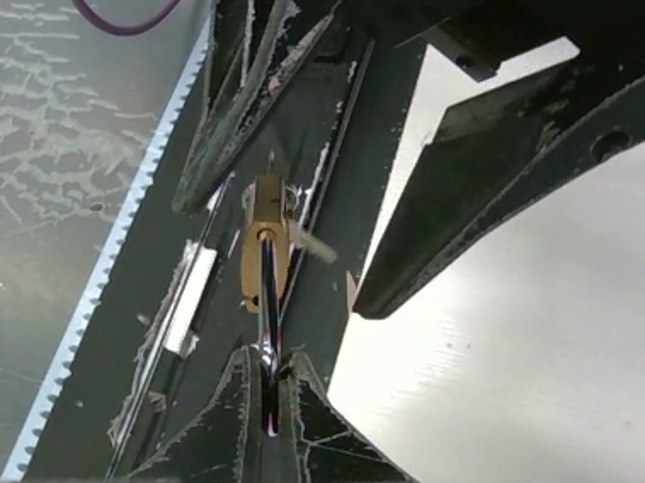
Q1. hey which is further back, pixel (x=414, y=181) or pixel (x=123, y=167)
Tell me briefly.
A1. pixel (x=123, y=167)

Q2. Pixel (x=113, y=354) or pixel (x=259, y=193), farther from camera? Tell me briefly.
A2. That's pixel (x=113, y=354).

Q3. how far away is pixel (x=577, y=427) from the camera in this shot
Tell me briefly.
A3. 13.1 in from the camera.

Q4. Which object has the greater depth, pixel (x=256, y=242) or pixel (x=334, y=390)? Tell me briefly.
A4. Farther: pixel (x=334, y=390)

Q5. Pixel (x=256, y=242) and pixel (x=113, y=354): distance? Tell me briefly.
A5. Roughly 10.2 in in a straight line.

